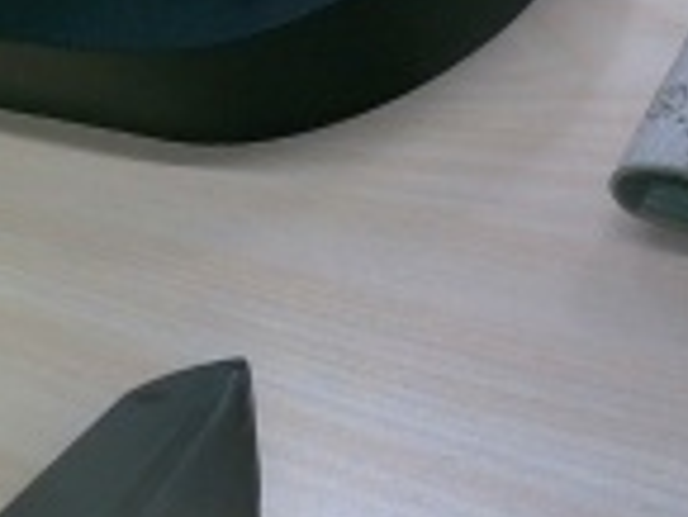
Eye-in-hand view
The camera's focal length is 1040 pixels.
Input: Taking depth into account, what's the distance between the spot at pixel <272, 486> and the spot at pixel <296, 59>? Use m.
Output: 0.097m.
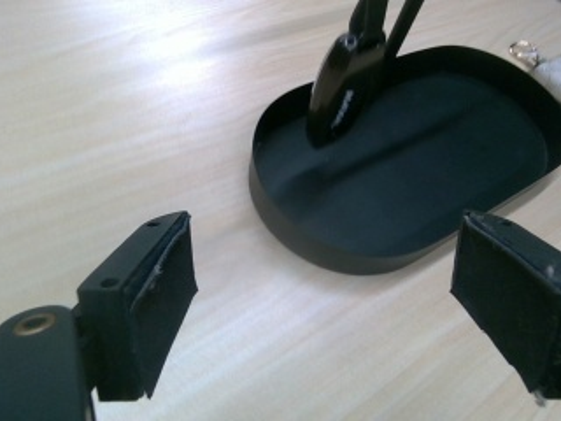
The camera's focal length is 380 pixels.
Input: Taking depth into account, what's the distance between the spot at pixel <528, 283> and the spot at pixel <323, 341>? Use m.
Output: 0.164m.
